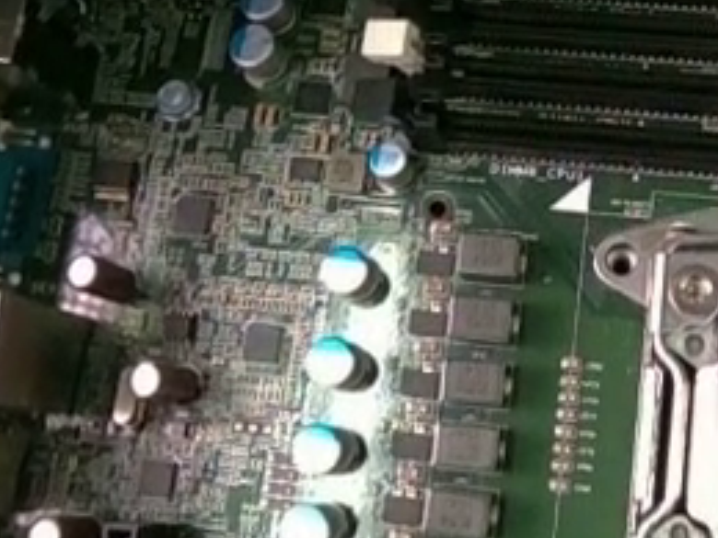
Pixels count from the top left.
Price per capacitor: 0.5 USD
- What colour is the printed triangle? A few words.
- It is white.
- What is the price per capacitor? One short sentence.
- The price per capacitor is 0.5 USD.
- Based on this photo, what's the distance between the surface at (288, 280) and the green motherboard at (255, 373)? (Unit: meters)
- About 0.017 meters
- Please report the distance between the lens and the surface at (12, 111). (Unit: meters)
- About 0.206 meters
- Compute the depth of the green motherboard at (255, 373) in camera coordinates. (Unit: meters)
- About 0.192 meters
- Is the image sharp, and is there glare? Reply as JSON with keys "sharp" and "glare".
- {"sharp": false, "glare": true}
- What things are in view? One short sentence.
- A circuit board with cylindrical capacitors, square grey components, small chips, black memory slots and a metal socket frame.
